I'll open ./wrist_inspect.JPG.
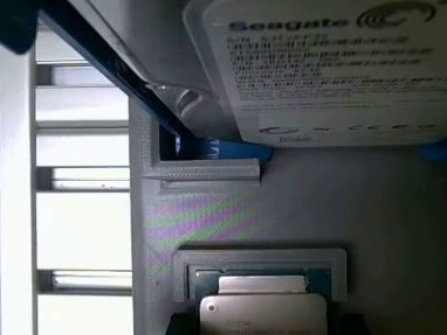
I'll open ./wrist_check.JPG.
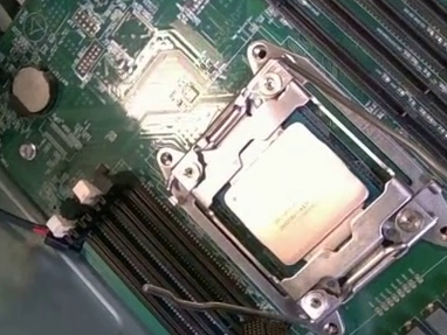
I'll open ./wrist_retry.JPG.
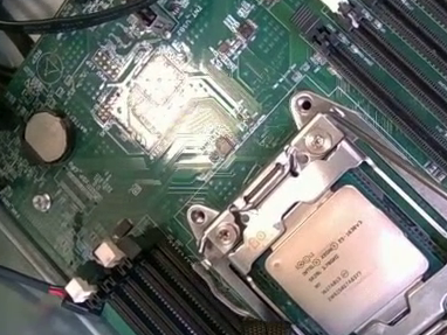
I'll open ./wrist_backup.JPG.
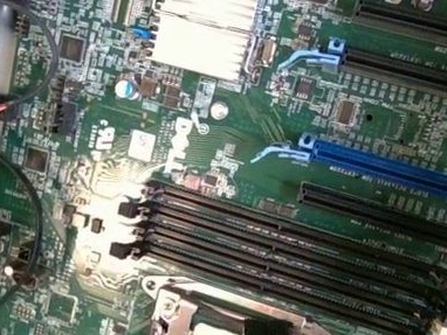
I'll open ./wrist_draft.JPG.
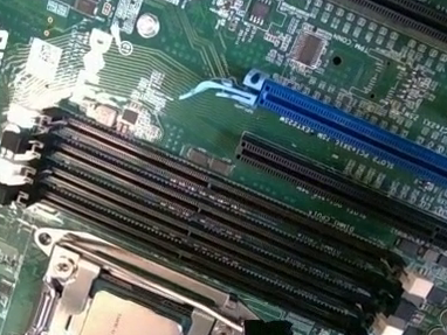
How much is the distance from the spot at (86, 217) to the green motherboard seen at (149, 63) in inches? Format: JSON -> {"result_in": 2.5}
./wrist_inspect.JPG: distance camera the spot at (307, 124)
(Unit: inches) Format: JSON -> {"result_in": 4.2}
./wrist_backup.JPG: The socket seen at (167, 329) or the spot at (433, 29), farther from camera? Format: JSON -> {"result": "socket seen at (167, 329)"}
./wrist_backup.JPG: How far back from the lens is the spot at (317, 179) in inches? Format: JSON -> {"result_in": 8.1}
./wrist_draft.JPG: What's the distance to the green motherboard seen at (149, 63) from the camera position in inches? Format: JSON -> {"result_in": 6.5}
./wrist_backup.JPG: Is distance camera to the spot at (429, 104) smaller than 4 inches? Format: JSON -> {"result": false}
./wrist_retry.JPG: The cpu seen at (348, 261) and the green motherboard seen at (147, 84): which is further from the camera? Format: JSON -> {"result": "green motherboard"}
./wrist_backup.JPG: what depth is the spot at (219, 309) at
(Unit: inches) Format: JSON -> {"result_in": 8.6}
